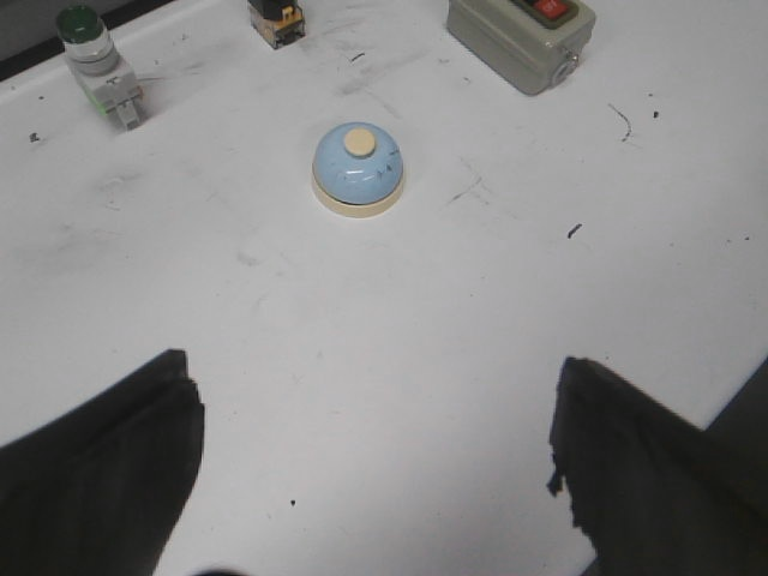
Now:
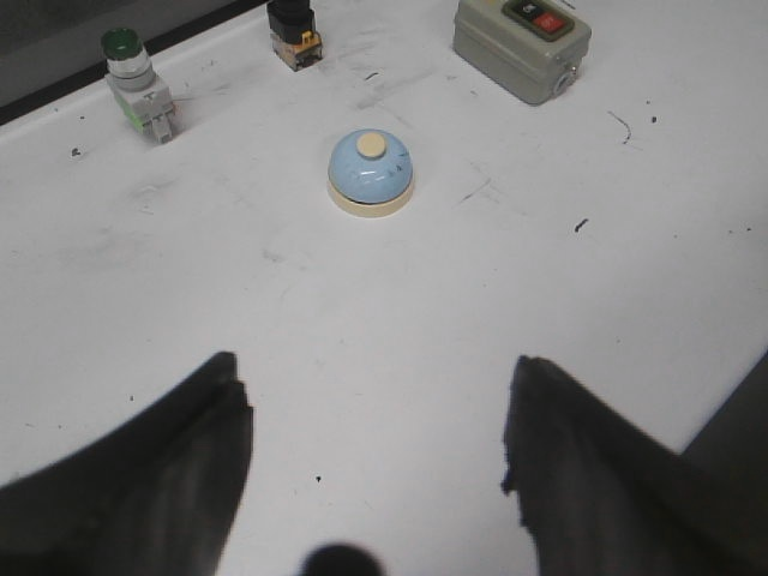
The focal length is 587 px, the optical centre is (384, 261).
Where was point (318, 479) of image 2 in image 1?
[293, 503]
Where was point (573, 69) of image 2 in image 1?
[574, 58]
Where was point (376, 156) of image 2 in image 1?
[364, 154]
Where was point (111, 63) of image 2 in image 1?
[68, 45]
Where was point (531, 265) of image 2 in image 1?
[521, 274]
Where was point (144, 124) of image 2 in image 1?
[108, 110]
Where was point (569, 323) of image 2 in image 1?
[559, 338]
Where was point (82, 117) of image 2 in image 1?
[41, 96]
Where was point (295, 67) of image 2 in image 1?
[275, 45]
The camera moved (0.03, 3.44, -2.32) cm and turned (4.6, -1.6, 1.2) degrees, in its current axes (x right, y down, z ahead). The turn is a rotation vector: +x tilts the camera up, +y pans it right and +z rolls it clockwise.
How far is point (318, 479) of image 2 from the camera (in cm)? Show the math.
Match in image 1: (293, 503)
Lens distortion: small
With the camera's turn undone = (293, 503) rotated by (-4.6, 1.6, -1.2) degrees = (312, 561)
Parallax in y = 561 − 479 = 82 px
Pixels from centre = 561 − 261 = 300 px
Depth = (focal length × move down − pixels from centre × move ahead) / parallax = (587 × 3.44 − 300 × (-2.32)) / 82 = (2019.28 − (-696)) / 82 = 2715.28 / 82 = 33.1 cm
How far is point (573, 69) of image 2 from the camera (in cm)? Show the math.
Match in image 1: (574, 58)
Lens distortion: small
With the camera's turn undone = (574, 58) rotated by (-4.6, 1.6, -1.2) degrees = (584, 104)
Parallax in y = 104 − 69 = 35 px
Pixels from centre = 104 − 261 = -157 px
Depth = (focal length × move down − pixels from centre × move ahead) / parallax = (587 × 3.44 − (-157) × (-2.32)) / 35 = (2019.28 − 364.24) / 35 = 1655.04 / 35 = 47.3 cm
